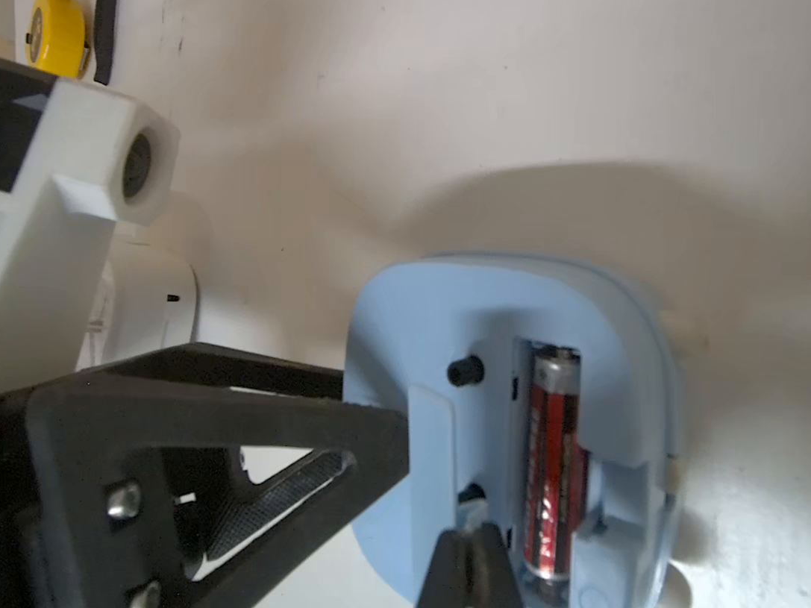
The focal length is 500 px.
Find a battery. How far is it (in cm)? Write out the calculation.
Pixel: (555, 477)
Edges: (526, 462), (587, 465)
Span in the image = sqrt((587 - 526)^2 + (465 - 462)^2) = 61 px
Physical span: about 1.4 cm
Distance = focal length * physical span / span in the image = 500 * 1.4 / 61 = 11.5 cm
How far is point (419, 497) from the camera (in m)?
0.12
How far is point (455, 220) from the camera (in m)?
0.16
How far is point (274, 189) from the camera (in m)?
0.22
